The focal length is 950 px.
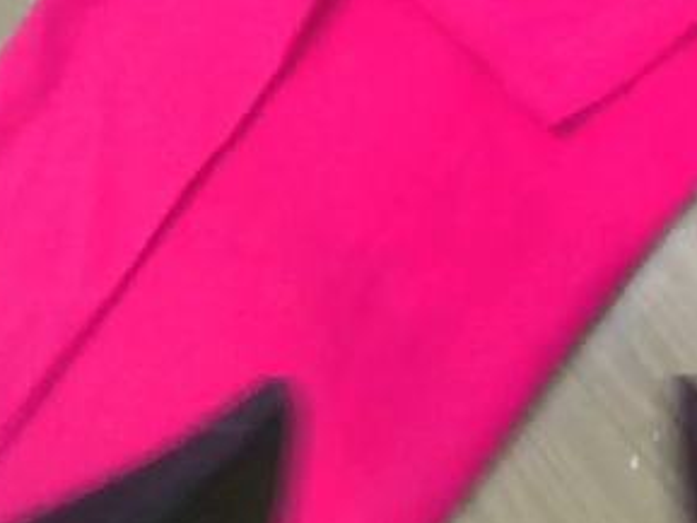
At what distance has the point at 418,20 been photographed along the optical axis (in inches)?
13.85

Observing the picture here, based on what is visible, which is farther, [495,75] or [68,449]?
[68,449]

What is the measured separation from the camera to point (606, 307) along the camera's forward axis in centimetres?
31.7

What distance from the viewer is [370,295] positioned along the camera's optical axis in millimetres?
344

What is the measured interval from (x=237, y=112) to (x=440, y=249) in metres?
0.10

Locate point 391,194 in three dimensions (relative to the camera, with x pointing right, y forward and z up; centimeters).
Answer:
(1.7, 34.8, 2.5)

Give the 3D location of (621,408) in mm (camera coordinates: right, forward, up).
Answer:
(92, 311, -50)

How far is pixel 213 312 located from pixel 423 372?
8.5 cm

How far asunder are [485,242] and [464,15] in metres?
0.08

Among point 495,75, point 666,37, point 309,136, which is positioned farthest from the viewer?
point 309,136

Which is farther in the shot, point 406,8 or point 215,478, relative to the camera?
point 406,8

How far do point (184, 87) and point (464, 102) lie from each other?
0.368ft

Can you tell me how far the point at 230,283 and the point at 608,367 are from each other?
144 mm

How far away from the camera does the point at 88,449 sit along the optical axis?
0.38 meters

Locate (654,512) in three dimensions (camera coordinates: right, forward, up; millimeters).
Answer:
(101, 302, -83)

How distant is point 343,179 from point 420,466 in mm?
108

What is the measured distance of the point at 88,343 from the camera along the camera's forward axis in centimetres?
38.3

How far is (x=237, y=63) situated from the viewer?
376 mm

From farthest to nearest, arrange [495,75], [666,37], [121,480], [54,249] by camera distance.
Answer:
[54,249] → [495,75] → [666,37] → [121,480]

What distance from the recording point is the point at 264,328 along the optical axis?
14.10 inches

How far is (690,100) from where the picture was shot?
1.022ft

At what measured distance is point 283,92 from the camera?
0.37 metres

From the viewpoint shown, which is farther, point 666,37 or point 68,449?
point 68,449
